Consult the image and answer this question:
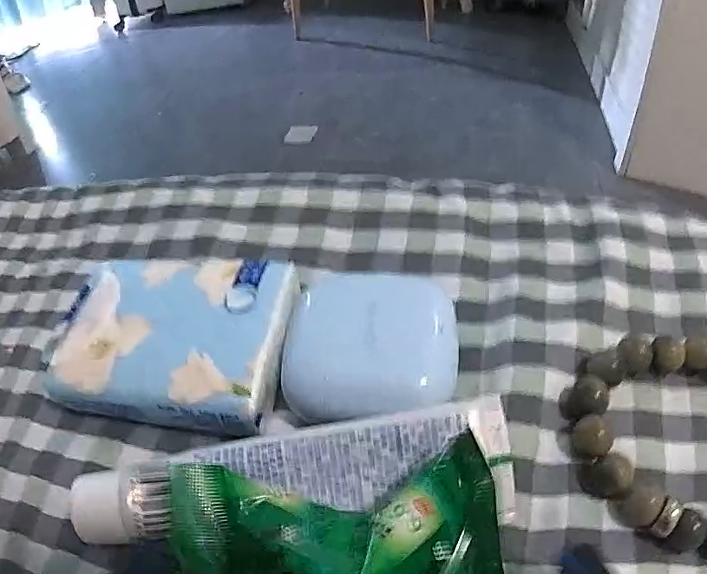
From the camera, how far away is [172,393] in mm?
137

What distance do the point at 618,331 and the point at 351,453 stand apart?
94 millimetres

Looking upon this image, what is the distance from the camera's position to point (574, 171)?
109.9 centimetres

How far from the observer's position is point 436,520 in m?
0.101

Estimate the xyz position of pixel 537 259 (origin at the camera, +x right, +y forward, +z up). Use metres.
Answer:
(0.063, 0.178, 0.011)

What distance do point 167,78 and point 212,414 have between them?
1.788 m

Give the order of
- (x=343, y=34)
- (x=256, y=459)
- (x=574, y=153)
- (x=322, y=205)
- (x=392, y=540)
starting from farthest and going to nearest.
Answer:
(x=343, y=34) → (x=574, y=153) → (x=322, y=205) → (x=256, y=459) → (x=392, y=540)

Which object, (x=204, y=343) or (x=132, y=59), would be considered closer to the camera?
(x=204, y=343)

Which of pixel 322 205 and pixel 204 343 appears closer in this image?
pixel 204 343

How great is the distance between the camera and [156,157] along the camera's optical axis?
127.2 centimetres

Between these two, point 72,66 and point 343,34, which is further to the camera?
point 72,66

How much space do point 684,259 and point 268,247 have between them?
0.153m

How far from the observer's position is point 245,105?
140.4 cm

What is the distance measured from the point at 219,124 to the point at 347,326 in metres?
1.328

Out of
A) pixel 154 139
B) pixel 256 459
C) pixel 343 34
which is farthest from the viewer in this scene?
pixel 343 34

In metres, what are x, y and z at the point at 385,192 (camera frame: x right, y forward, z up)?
(0.012, 0.205, 0.037)

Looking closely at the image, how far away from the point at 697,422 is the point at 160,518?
0.154m

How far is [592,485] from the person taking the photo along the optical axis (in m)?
0.123

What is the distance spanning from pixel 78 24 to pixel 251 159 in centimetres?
228.8

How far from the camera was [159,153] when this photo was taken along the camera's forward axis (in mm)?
1283

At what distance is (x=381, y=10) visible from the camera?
189.9cm

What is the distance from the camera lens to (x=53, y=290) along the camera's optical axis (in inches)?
7.77

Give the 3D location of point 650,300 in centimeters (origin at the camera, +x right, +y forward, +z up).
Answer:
(10.0, 16.2, -0.1)
